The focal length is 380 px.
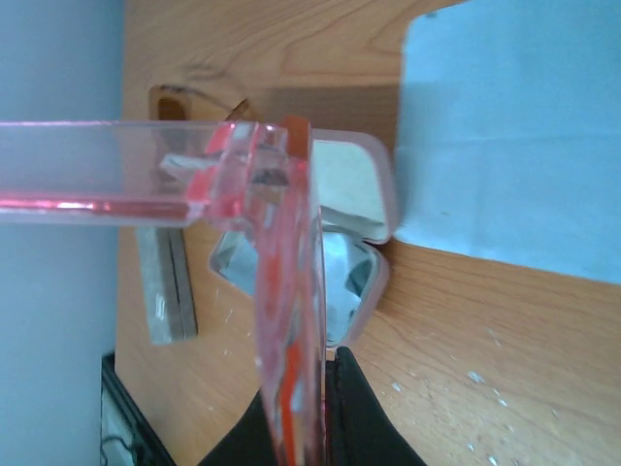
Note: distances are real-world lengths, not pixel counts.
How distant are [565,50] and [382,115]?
10.1 centimetres

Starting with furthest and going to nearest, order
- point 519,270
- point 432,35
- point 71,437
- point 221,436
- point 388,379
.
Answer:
point 71,437 → point 221,436 → point 388,379 → point 432,35 → point 519,270

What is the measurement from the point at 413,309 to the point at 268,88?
0.220m

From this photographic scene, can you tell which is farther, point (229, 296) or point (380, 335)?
point (229, 296)

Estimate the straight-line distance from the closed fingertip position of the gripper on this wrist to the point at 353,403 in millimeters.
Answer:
31

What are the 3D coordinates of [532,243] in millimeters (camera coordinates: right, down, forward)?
(108, 6, 182)

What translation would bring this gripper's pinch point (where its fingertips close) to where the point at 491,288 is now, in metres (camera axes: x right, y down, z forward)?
(0.094, -0.002, 0.102)

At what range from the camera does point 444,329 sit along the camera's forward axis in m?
0.218

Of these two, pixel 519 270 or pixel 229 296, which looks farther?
pixel 229 296

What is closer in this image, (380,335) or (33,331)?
(380,335)

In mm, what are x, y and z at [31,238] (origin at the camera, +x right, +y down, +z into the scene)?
(-469, 12, 632)

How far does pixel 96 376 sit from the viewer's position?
757 millimetres

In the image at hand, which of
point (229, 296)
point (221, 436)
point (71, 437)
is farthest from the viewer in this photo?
point (71, 437)

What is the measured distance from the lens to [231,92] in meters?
0.372

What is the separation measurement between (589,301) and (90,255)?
0.751 metres

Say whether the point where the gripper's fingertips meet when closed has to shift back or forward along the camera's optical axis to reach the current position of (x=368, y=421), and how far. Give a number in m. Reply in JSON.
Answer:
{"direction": "back", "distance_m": 0.036}

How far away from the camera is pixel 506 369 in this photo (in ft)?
0.637

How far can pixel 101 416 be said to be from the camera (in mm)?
780

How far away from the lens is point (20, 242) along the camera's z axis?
2.044 ft

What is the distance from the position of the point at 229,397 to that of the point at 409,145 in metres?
0.320

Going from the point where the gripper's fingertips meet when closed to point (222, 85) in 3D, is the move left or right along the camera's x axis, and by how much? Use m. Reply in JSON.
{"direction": "left", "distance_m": 0.090}

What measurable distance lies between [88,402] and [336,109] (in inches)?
31.61

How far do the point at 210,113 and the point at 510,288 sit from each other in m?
0.336

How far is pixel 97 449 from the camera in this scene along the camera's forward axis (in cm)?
79.6

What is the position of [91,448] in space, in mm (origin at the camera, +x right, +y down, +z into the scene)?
(-458, 454, 786)

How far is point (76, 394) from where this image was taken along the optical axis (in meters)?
0.739

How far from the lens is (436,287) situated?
221 millimetres
